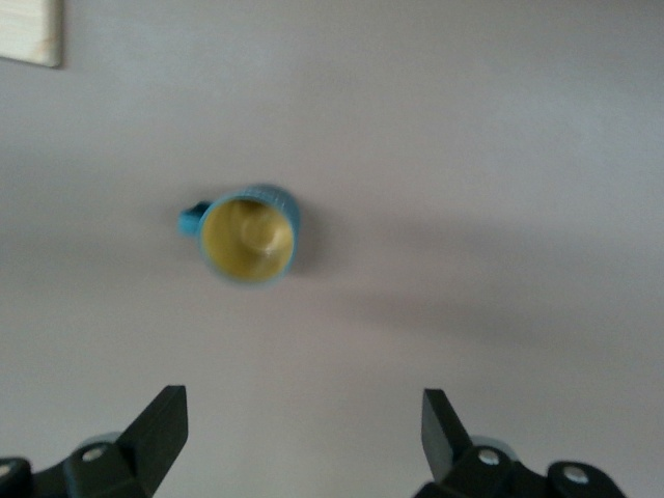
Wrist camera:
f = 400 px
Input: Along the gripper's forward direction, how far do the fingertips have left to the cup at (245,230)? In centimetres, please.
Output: About 27.9 cm.
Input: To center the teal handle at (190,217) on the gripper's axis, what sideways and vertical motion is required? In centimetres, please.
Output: Left: 12.0 cm and up: 6.6 cm.
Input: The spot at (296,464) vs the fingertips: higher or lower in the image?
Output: Lower.
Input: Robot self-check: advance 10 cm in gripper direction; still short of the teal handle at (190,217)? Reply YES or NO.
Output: YES.
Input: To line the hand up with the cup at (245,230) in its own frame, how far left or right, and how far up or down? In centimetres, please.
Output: Left: 8.3 cm and up: 4.9 cm.
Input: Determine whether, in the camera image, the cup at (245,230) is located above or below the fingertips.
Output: Above.
